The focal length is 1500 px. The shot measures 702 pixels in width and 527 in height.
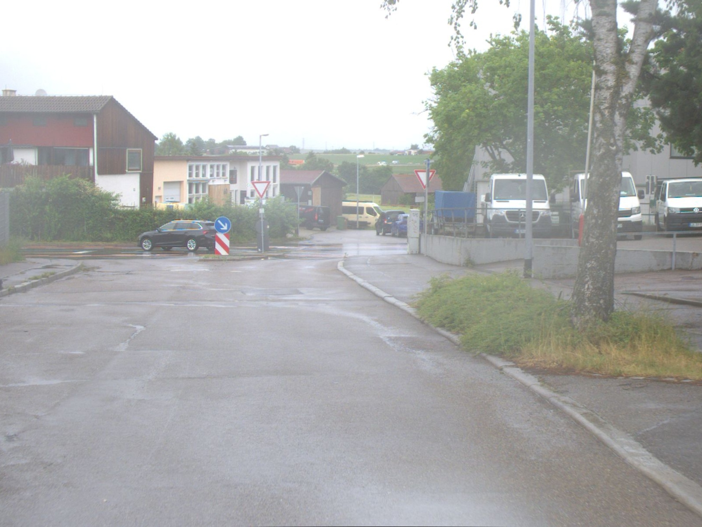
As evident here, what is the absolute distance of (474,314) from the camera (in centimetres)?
1932

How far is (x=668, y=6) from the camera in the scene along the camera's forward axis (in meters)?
17.8

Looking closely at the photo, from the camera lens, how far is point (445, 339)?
18.9 meters

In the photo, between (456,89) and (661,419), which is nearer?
(661,419)

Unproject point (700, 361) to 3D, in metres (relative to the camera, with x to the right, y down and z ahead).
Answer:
(3.28, 0.91, 14.10)

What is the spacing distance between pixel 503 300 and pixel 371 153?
1459 inches

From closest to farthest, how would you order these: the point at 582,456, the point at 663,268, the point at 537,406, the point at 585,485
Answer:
the point at 585,485, the point at 582,456, the point at 537,406, the point at 663,268

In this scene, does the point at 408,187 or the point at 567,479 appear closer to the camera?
the point at 567,479

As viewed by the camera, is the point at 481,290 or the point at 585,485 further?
the point at 481,290

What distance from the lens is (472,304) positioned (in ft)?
65.7

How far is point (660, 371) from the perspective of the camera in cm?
1359

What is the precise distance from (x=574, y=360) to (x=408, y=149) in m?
42.3

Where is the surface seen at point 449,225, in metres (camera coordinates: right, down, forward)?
(3.20, -1.21, 48.86)

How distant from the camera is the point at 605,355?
14.8m

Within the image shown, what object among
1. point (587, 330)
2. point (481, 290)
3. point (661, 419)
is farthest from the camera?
point (481, 290)

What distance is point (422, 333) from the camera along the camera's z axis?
19916 mm

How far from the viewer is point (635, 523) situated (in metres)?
7.75

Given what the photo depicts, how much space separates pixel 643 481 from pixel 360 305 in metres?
16.4

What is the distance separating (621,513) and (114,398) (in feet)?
19.3

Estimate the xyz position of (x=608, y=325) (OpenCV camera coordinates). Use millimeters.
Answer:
(2639, 629, 15388)

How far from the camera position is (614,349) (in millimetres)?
14847

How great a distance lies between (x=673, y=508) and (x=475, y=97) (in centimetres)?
4696

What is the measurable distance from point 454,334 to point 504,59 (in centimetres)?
3773
